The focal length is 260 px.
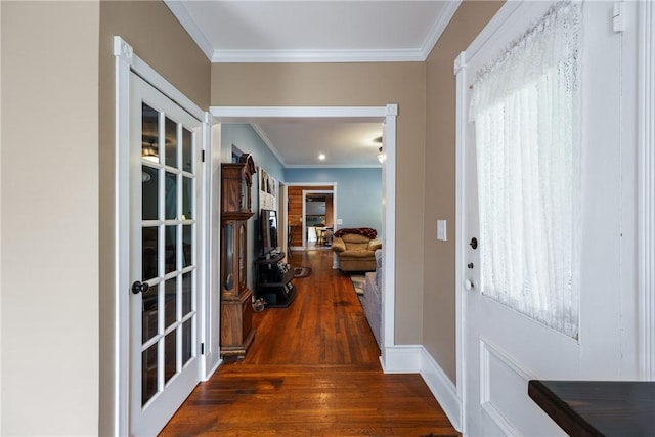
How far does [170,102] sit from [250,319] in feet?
6.39

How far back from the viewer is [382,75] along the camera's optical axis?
81.5 inches

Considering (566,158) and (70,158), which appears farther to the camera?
(70,158)

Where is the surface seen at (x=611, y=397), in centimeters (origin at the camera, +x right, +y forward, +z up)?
(46, 42, -29)

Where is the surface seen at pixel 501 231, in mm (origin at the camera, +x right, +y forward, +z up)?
(728, 1100, -56)

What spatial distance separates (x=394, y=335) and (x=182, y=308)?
60.5 inches

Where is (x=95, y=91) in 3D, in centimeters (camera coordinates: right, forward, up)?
(-92, 104, 50)

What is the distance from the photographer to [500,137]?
3.65 ft

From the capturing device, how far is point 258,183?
400cm

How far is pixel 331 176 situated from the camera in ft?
22.9

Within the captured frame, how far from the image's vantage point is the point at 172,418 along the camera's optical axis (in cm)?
158

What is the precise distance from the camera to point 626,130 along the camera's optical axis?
662 mm

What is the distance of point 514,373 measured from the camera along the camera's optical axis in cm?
104

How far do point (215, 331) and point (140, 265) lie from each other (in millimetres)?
1080

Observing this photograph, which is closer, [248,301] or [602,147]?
[602,147]

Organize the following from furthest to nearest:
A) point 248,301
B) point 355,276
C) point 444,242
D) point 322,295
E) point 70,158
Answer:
1. point 355,276
2. point 322,295
3. point 248,301
4. point 444,242
5. point 70,158

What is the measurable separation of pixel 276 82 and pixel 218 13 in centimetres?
55

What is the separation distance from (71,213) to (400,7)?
2.02 m

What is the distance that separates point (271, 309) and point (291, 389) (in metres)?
1.73

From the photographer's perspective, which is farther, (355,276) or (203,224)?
(355,276)

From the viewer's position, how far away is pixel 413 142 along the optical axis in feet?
6.72

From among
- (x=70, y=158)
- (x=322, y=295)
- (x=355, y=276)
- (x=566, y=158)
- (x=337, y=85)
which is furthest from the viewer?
(x=355, y=276)

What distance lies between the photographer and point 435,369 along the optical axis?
1784 millimetres
